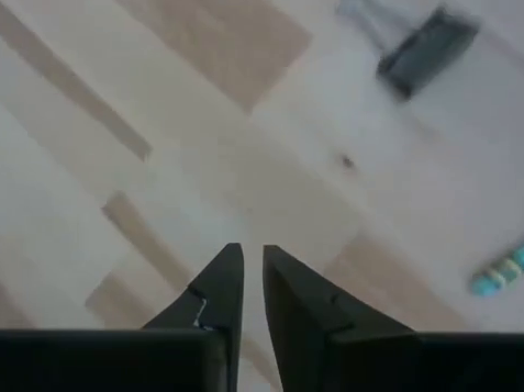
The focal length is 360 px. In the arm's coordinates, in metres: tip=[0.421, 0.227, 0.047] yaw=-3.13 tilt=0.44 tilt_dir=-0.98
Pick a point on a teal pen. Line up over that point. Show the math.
Teal pen: pixel (504, 271)
Where the gripper would land: (273, 236)
Gap right in the picture ≈ 0.094 m
Gap up in the picture ≈ -0.012 m
Picture right, in the arm's axes = (cos(yaw), sin(yaw)) = (cos(-3.13), sin(-3.13)) = (-1.000, -0.012)
Picture up, in the arm's axes = (-sin(yaw), cos(yaw)) = (0.012, -1.000)
Move = gap right * picture right + gap up * picture up = 0.094 * (-1.000, -0.012) + (-0.012) * (0.012, -1.000) = (-0.094, 0.011) m
New position = tip + move = (0.421, 0.227) + (-0.094, 0.011) = (0.327, 0.238) m
Length of the move = sqrt((-0.094)^2 + 0.011^2) = 0.095 m
Lined up already (within 0.02 m)? 0.095 >= 0.02, so no
